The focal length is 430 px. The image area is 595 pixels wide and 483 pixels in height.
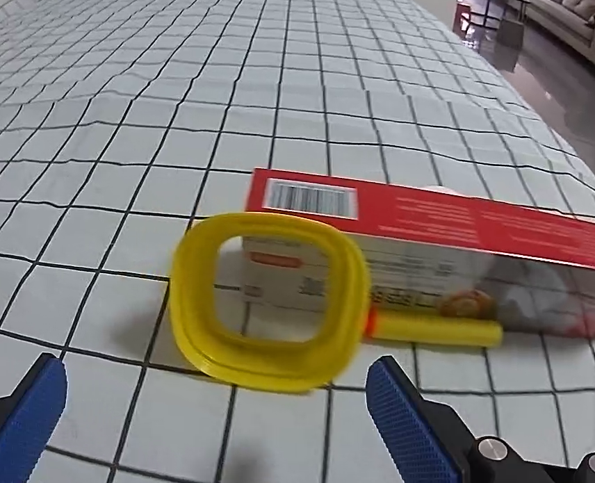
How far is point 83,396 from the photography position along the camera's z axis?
0.150 metres

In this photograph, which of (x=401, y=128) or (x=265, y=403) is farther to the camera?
(x=401, y=128)

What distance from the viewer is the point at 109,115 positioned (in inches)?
11.90

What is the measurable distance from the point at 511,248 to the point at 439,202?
3.7cm

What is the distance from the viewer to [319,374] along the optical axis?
0.536 ft

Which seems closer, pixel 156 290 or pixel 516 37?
pixel 156 290

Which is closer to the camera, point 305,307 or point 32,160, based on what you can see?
point 305,307

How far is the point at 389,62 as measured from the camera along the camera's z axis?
17.40 inches

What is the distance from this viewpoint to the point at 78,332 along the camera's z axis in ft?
0.561

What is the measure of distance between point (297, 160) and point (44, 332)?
7.42 inches

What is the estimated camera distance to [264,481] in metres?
0.138

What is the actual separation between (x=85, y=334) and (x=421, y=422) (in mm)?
149

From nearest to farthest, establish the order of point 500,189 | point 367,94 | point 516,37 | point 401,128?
point 500,189 < point 401,128 < point 367,94 < point 516,37

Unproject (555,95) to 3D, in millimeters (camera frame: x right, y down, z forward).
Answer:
(1977, -1054, 2631)

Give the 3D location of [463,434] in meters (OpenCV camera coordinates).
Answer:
(0.038, 0.041, 0.082)

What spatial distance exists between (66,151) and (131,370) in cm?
18.9

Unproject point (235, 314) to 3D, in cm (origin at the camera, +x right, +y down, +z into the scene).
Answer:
(-2.7, 3.3, 19.0)

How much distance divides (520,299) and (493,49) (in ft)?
12.416

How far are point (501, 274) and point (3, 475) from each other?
0.184 m

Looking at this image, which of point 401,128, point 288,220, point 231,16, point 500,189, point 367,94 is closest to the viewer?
point 288,220

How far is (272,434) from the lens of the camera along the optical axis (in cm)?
15.2

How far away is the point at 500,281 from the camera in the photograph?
0.172 metres

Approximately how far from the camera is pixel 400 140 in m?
0.313
